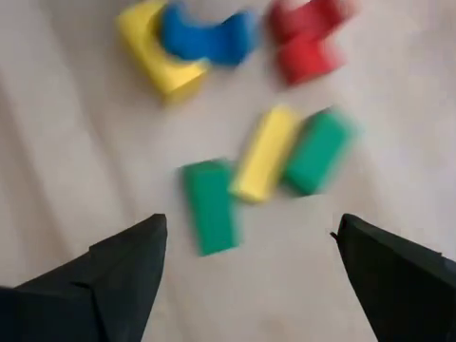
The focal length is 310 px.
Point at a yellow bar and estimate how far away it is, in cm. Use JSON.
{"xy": [260, 169], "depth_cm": 21.6}
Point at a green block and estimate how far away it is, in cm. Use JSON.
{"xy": [208, 174], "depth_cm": 20.2}
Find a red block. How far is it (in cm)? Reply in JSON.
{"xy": [309, 60], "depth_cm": 23.2}
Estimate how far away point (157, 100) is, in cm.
21.4
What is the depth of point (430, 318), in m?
0.066
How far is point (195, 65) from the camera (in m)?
0.197
